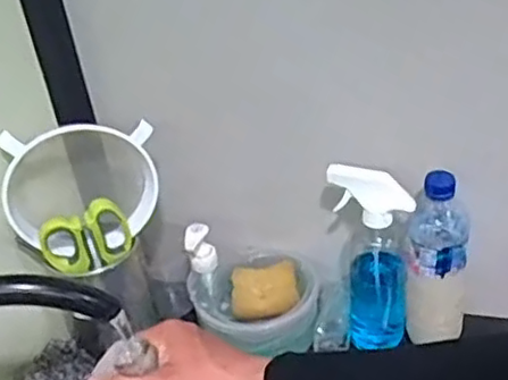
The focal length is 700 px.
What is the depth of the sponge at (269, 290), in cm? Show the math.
Edges: (231, 290), (299, 290)
Physical size ~ 8.0 cm
Size in the image = 299 - 231 = 68 px
Distance = focal length * physical size / size in the image = 700 * 8.0 / 68 = 82.4 cm
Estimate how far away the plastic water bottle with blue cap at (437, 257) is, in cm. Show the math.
Edges: (437, 169), (437, 342)
Physical size ~ 19.1 cm
Size in the image = 342 - 169 = 173 px
Distance = focal length * physical size / size in the image = 700 * 19.1 / 173 = 77.3 cm
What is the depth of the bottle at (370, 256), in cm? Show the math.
Edges: (367, 167), (378, 350)
Physical size ~ 20.8 cm
Size in the image = sqrt((378 - 367)**2 + (350 - 167)**2) = 183 px
Distance = focal length * physical size / size in the image = 700 * 20.8 / 183 = 79.6 cm
